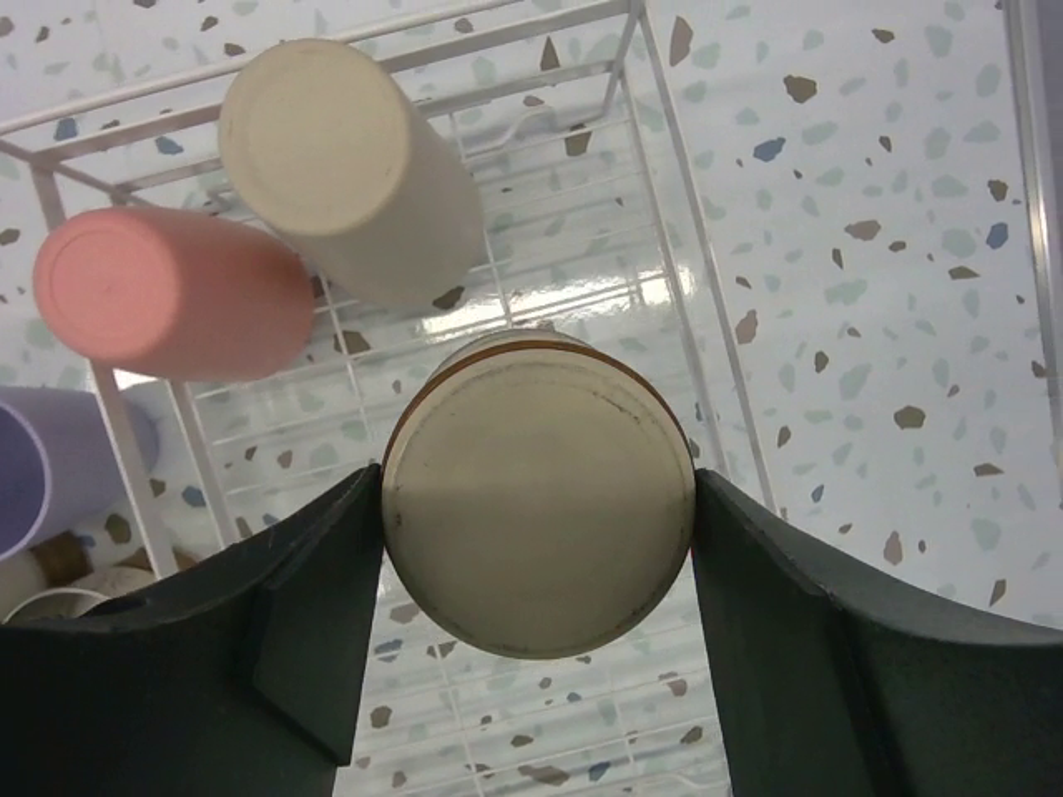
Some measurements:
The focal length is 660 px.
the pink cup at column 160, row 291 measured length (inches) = 4
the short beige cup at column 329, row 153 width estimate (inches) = 2
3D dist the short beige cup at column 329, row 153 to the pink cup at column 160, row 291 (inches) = 3
